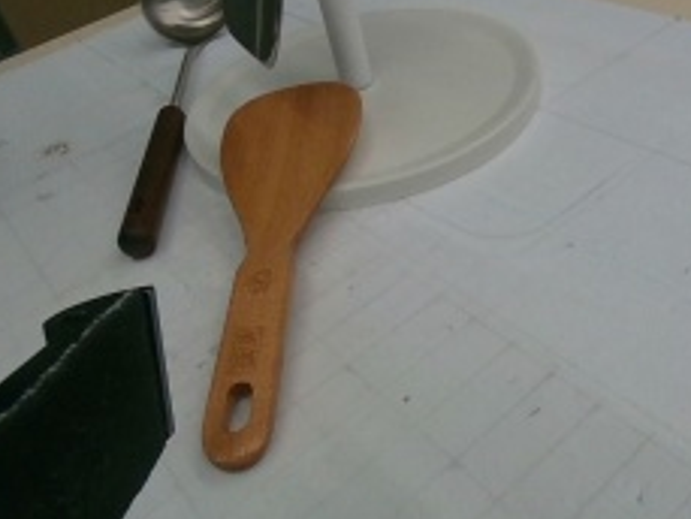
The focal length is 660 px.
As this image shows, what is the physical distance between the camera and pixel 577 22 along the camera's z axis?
0.42 metres

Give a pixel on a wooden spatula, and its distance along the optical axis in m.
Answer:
(270, 224), 0.296 m

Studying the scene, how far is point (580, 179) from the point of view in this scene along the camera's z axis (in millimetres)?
296

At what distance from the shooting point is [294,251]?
28.4 cm

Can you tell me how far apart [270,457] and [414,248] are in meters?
0.11

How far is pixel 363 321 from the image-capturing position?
0.856 ft

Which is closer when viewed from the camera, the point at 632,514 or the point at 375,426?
the point at 632,514

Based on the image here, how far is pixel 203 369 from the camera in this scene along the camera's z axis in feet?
0.86

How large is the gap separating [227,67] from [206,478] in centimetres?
30.2

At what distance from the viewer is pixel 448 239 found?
28.6 cm

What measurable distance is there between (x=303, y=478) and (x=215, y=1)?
0.41 meters

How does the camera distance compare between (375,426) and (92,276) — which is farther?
(92,276)

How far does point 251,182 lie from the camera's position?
0.32 metres

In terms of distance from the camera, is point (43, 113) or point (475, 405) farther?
point (43, 113)

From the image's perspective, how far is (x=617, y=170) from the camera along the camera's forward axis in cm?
29.5

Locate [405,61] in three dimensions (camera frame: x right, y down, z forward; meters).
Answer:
(0.037, -0.119, 0.398)

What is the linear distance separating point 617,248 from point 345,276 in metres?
0.11

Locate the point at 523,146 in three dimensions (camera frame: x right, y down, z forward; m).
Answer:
(0.090, -0.057, 0.327)
